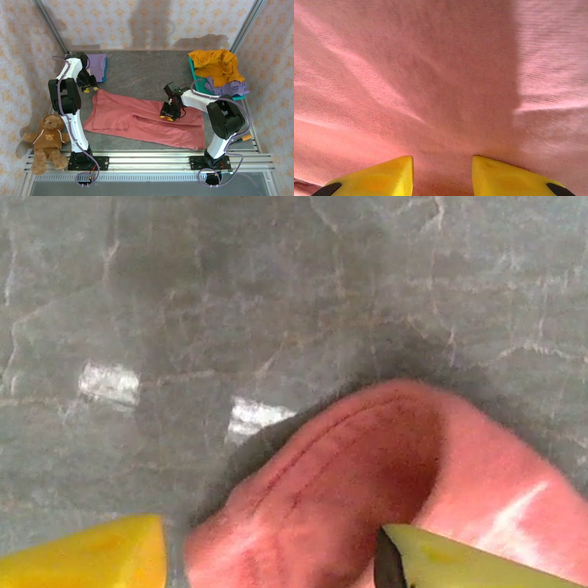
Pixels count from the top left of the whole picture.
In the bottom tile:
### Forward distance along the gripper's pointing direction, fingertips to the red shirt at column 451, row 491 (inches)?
approximately 0.9 inches

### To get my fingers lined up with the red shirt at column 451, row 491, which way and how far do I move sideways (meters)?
right: 0.038 meters

